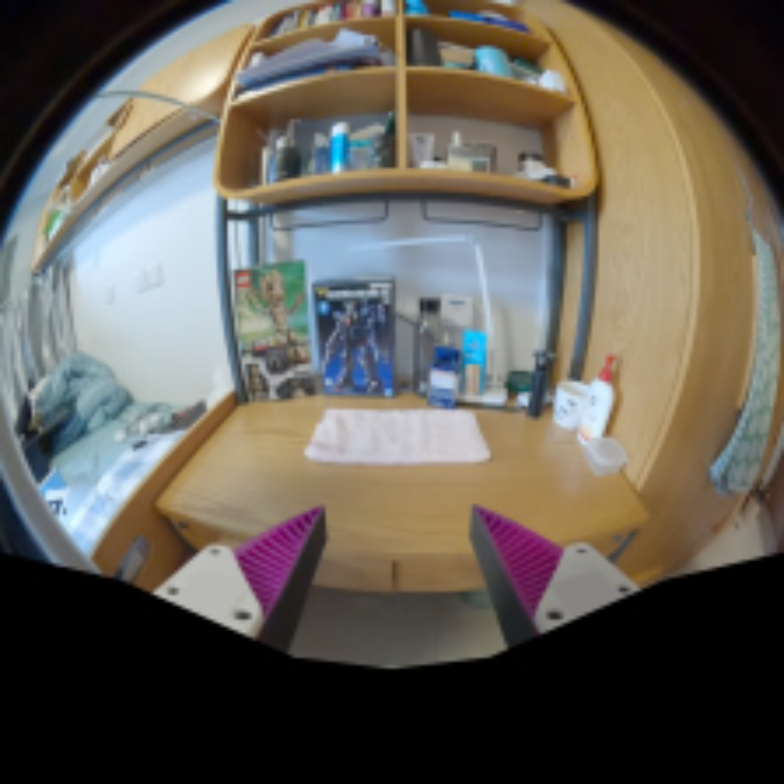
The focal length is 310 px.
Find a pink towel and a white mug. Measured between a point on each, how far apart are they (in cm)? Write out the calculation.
Pink towel: pixel (341, 435), depth ≈ 63.6 cm
White mug: pixel (568, 397), depth ≈ 61.3 cm
Gap across the image ≈ 51.3 cm
Depth gap = 63.6 − 61.3 = 2.3 cm
Total distance = √(gap across the image² + depth gap²) = √(51.3² + 2.3²) = 51.4 cm
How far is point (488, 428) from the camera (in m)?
0.66
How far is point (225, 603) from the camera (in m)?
0.06
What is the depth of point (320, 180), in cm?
49.3
